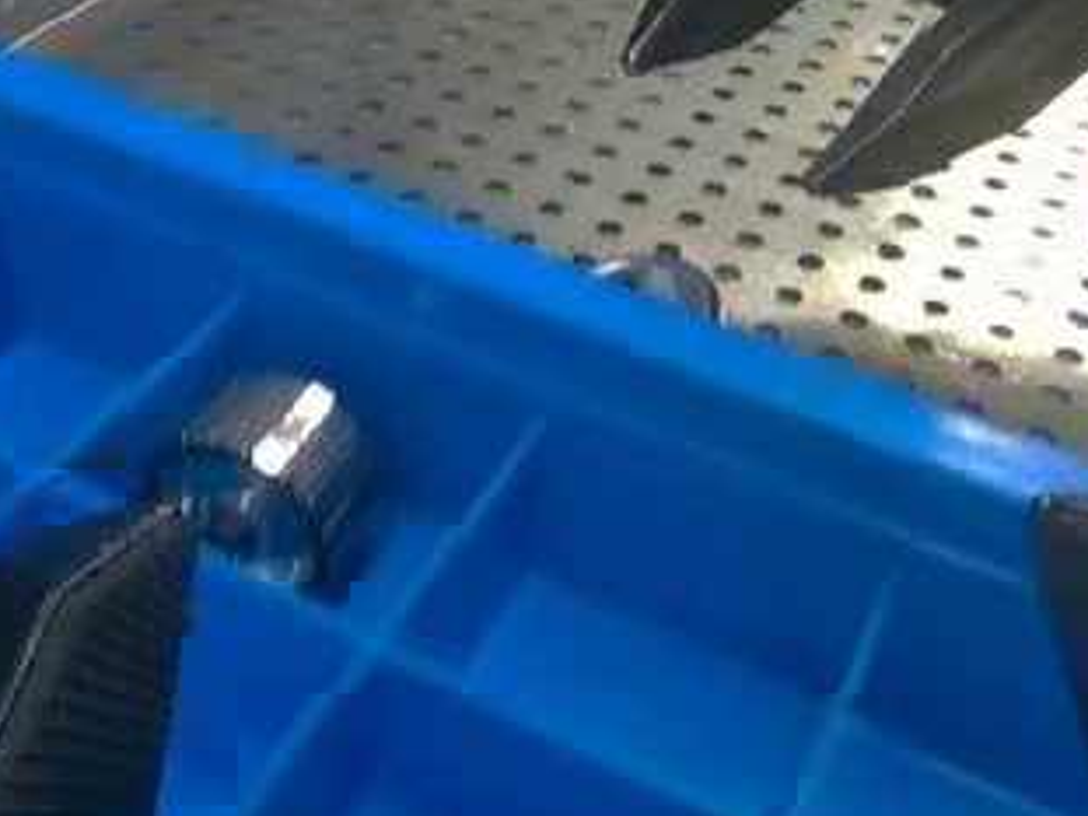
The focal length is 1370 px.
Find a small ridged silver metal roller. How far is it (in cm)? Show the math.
Pixel: (271, 467)
Edge pixels: (207, 408), (359, 549)
Size in pixels = √((359 − 207)² + (549 − 408)²) = 207 px
True size ≈ 3.2 cm
Depth = focal length × true size / size in pixels = 1370 × 3.2 / 207 = 21.2 cm
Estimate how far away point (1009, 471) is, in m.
0.179
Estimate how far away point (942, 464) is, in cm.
18.0
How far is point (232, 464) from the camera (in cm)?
20.1
